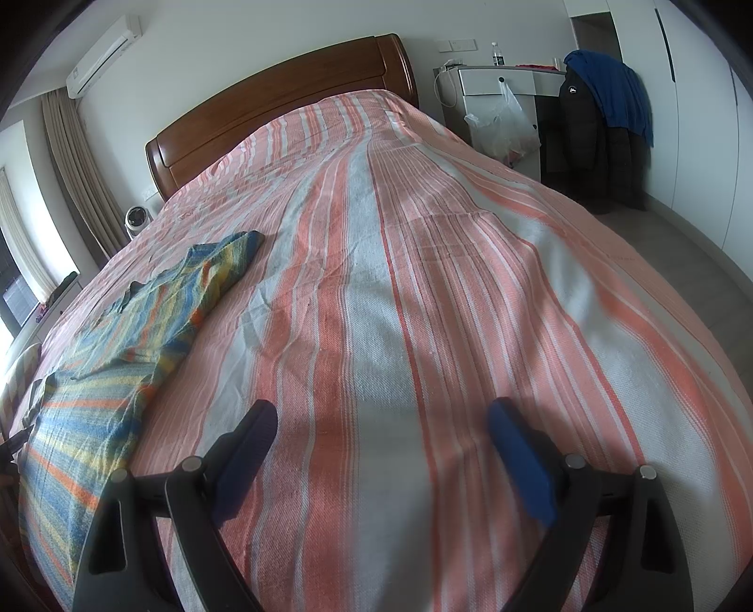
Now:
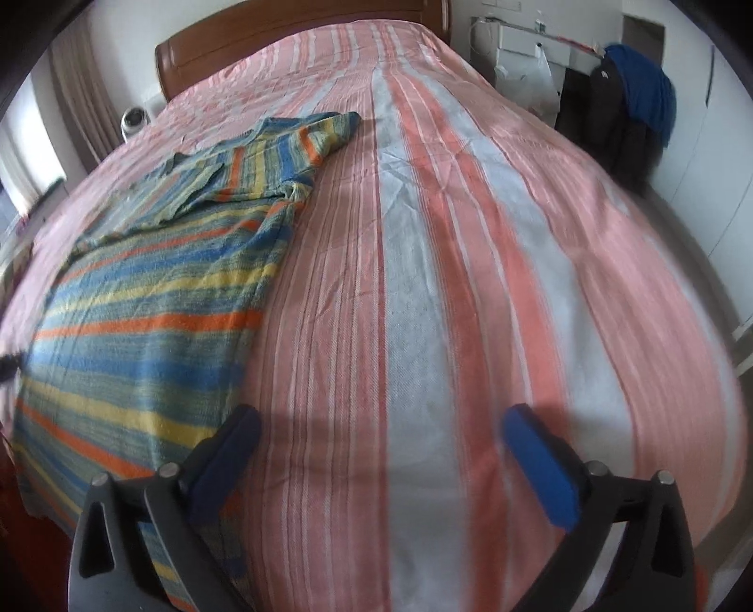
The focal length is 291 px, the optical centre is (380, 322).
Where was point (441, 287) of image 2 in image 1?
hidden
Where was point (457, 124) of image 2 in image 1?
[353, 217]
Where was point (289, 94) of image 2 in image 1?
[243, 199]
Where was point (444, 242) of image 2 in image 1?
hidden
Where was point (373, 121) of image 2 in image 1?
[275, 237]
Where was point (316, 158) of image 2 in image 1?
[196, 309]
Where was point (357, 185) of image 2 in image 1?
[212, 348]
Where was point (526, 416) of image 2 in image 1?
on the gripper
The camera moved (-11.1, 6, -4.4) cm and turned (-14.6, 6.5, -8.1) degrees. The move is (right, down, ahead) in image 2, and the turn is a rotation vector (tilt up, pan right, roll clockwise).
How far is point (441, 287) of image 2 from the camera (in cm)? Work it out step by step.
Match in image 1: hidden, so can't triangulate
Depth by eye ≈ 14.0 cm
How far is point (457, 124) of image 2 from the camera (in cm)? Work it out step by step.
Match in image 1: (353, 217)
Lens distortion: too large to triangulate
Depth by eye ≈ 24.5 cm
